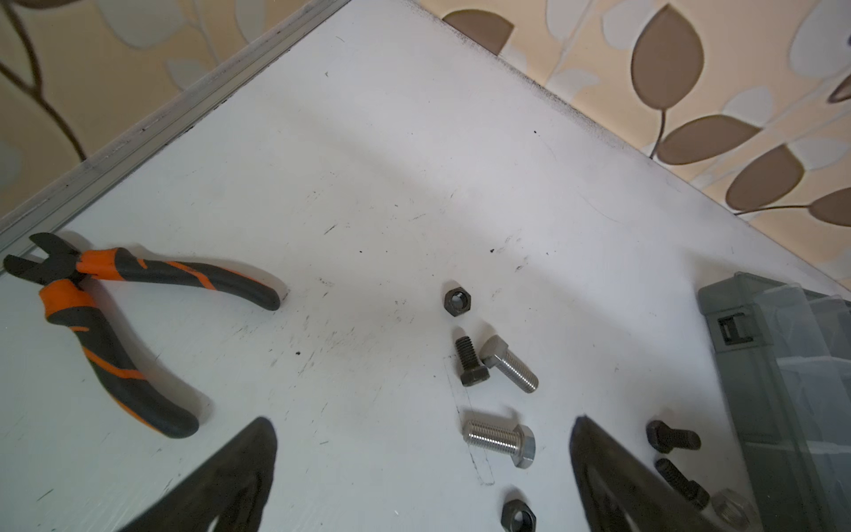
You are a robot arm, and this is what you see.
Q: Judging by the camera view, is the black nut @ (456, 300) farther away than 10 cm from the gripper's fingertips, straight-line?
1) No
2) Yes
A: 2
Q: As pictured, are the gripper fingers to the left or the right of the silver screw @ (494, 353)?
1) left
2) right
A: 1
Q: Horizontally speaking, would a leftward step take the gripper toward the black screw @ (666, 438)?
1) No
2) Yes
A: 1
